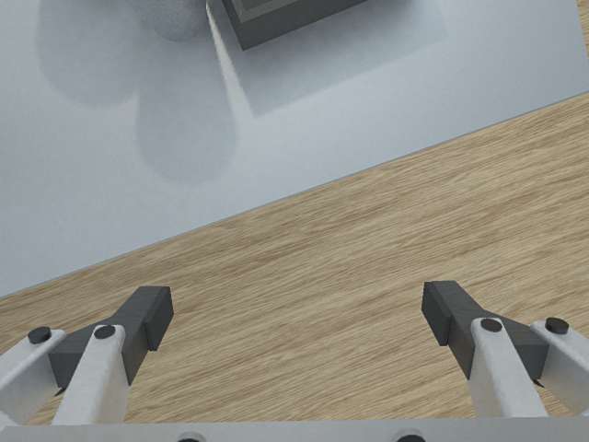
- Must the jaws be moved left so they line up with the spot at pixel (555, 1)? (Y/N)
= N
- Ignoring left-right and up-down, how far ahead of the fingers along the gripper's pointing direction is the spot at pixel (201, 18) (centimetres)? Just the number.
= 22.5
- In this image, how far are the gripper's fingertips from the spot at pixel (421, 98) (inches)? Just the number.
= 10.9
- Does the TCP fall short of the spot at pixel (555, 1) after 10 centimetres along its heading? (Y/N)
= Y
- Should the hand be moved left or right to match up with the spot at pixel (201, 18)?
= left
